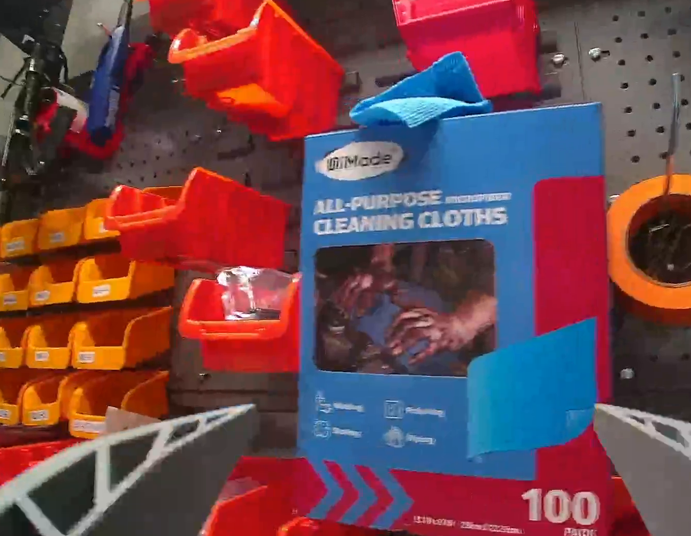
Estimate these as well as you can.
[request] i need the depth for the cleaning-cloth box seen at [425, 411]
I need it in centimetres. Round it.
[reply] Looks like 27 cm.
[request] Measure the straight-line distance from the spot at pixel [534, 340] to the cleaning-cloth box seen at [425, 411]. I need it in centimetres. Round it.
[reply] It's about 7 cm.
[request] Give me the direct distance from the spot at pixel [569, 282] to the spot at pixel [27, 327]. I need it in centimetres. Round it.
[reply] The distance is about 74 cm.
